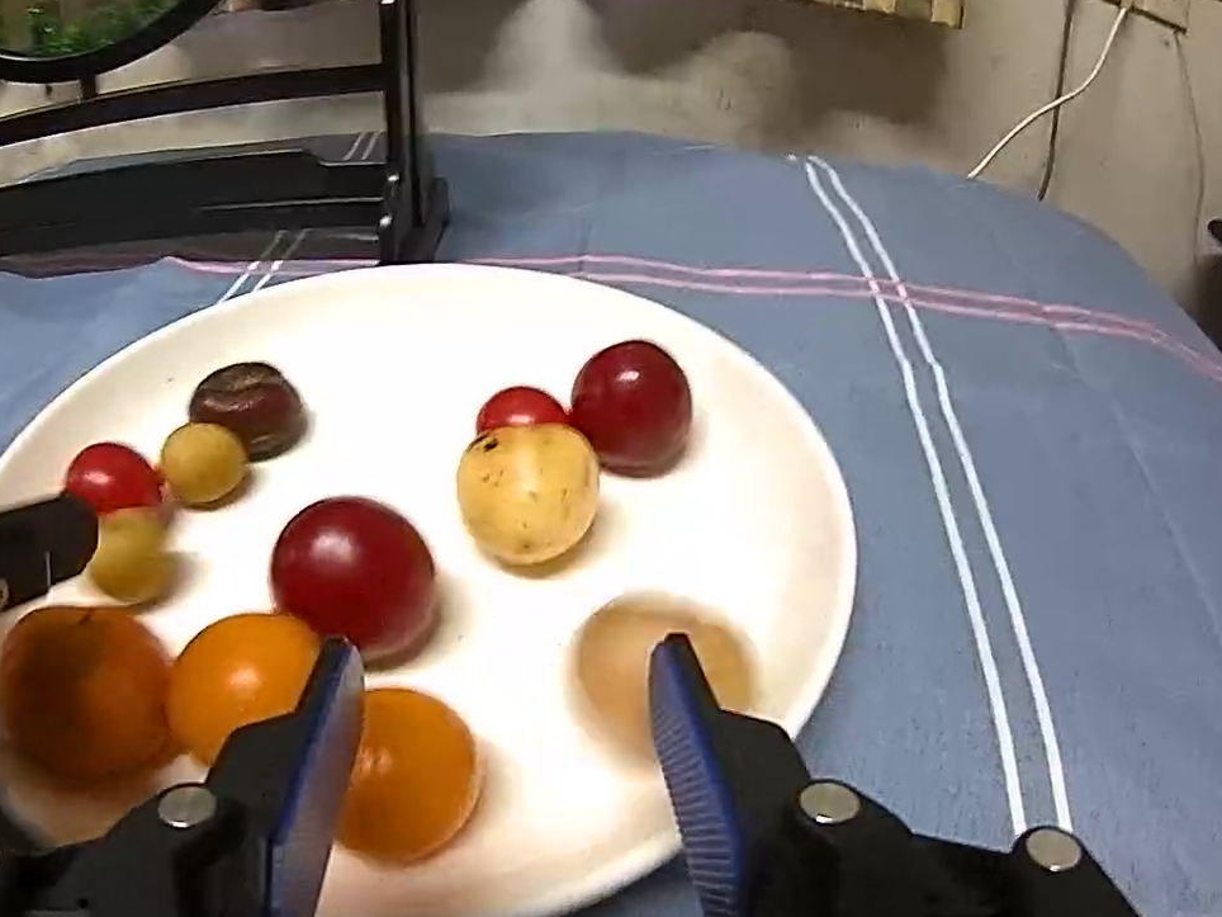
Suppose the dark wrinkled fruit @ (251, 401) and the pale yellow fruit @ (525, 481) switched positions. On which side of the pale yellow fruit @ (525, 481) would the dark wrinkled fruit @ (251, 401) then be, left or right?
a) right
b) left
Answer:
a) right
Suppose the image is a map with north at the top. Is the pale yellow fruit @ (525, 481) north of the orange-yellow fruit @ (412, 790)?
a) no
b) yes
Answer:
b) yes
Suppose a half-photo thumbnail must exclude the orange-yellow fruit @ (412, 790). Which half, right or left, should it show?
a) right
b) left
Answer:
a) right
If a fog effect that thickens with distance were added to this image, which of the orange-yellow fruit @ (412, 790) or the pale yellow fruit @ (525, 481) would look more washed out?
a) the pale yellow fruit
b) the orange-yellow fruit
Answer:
a) the pale yellow fruit
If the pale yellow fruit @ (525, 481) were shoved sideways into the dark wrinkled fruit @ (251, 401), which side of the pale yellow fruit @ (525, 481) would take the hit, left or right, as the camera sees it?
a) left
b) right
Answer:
a) left
